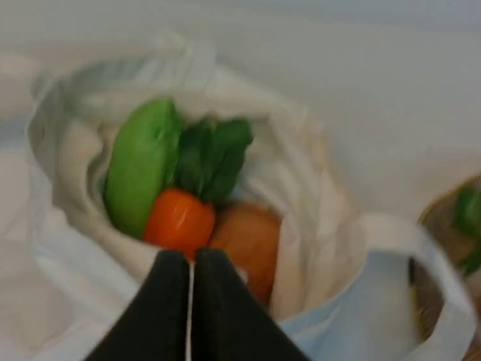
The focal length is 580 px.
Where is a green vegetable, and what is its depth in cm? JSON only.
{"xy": [145, 145], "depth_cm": 33.1}
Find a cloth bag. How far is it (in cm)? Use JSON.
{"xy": [94, 261], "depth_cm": 29.3}
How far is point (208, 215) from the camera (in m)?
0.33
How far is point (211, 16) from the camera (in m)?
0.53
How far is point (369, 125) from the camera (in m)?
0.48
